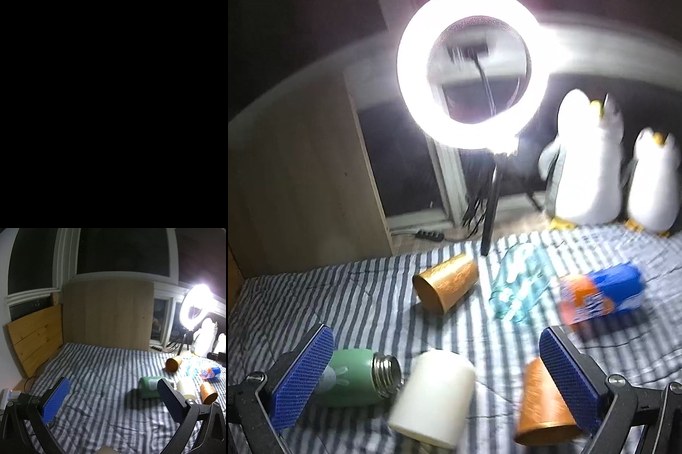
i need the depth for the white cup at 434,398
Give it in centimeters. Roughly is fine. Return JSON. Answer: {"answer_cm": 20}
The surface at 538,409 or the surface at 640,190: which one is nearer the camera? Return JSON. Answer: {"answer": "surface at 538,409"}
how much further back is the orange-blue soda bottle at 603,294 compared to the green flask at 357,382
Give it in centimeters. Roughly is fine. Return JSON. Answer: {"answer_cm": 4}
